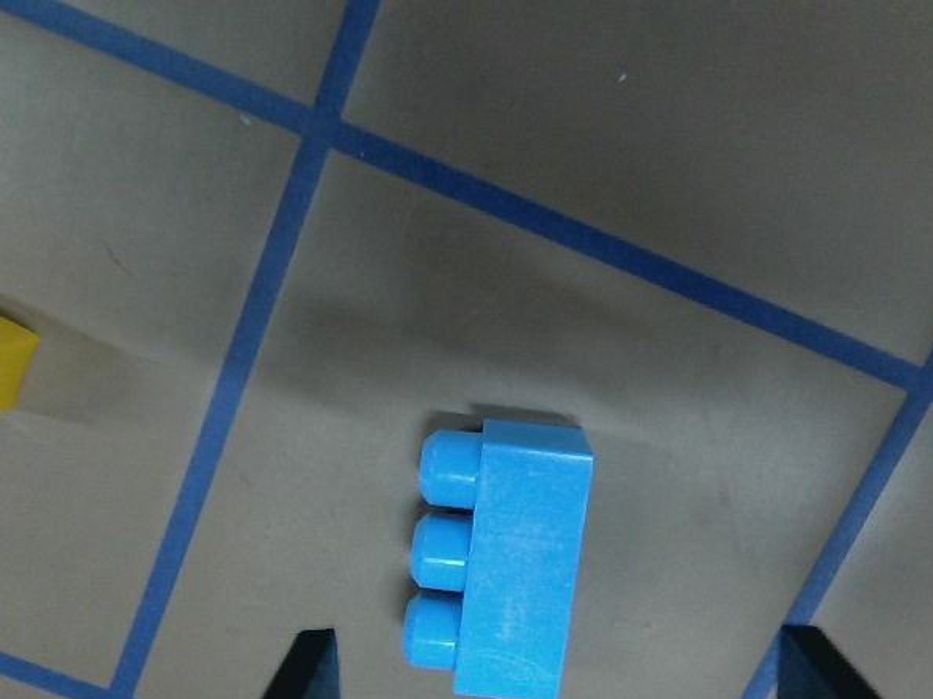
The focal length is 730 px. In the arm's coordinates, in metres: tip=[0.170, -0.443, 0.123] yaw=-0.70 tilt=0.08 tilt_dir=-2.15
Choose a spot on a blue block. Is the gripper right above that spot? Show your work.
Blue block: pixel (496, 564)
Spot straight below the gripper: (543, 508)
Error right in the picture ≈ -0.016 m
Error up in the picture ≈ -0.020 m
Picture right, in the arm's axes = (cos(yaw), sin(yaw)) = (cos(-0.70), sin(-0.70)) = (0.765, -0.644)
Picture up, in the arm's axes = (-sin(yaw), cos(yaw)) = (0.644, 0.765)
Move = error right × picture right + error up × picture up = -0.016 × (0.765, -0.644) + (-0.020) × (0.644, 0.765) = (-0.025, -0.005) m
New position = tip + move = (0.170, -0.443) + (-0.025, -0.005) = (0.145, -0.448) m
Length of the move = √((-0.025)² + (-0.005)²) = 0.025 m
Lined up (within 0.02 m)? 0.025 ≥ 0.02, so no
